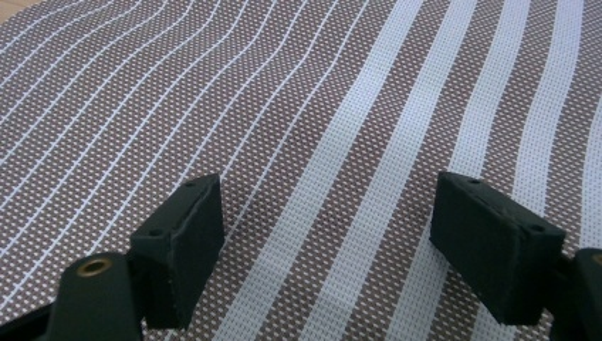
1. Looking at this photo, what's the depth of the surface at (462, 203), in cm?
8.3 cm.
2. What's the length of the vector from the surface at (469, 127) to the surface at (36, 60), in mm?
214 mm.
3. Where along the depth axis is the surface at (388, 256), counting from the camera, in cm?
9.8 cm.
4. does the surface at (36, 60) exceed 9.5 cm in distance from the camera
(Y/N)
Y.
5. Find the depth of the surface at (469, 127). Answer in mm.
132 mm.
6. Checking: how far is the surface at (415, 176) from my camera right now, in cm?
11.5 cm.
